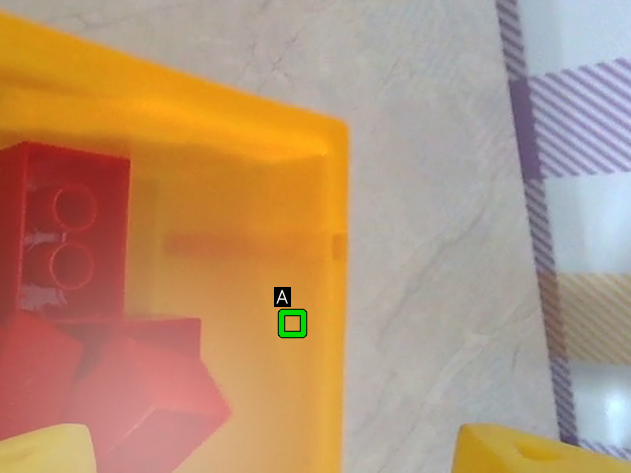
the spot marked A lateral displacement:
0.6 cm to the right
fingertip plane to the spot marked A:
6.6 cm
